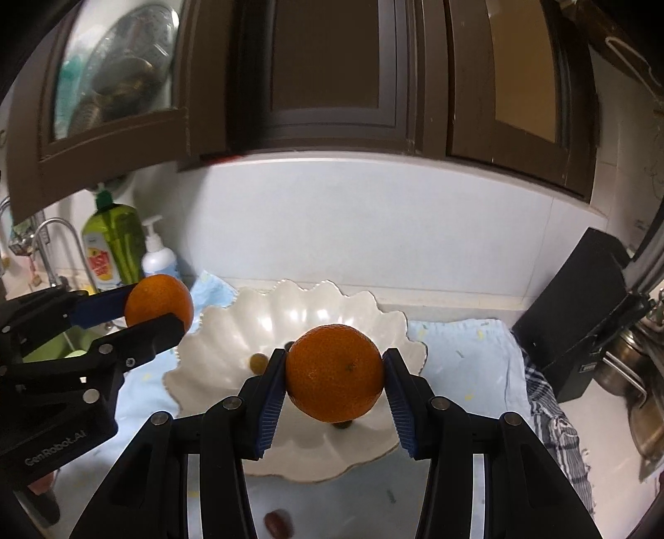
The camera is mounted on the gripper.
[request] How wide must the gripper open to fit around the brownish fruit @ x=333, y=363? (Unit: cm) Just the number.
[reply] 4.2
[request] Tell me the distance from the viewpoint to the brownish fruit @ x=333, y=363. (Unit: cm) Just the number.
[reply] 10.1
